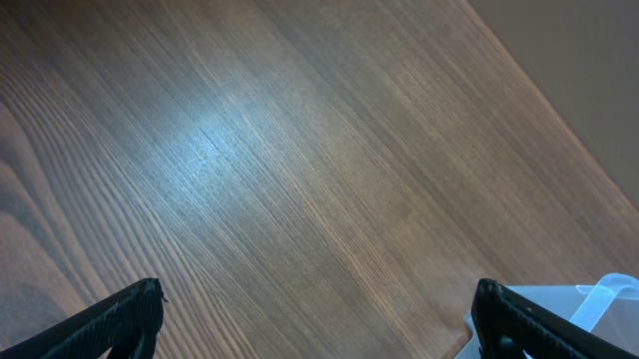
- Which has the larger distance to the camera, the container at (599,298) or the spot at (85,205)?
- The spot at (85,205).
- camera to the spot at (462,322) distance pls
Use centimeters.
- 35.8 cm.
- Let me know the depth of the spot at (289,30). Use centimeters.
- 39.5 cm.
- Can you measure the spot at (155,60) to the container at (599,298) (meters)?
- 0.466 m.
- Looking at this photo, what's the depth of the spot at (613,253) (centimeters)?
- 42.5 cm.
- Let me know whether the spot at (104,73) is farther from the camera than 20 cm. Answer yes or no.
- Yes.
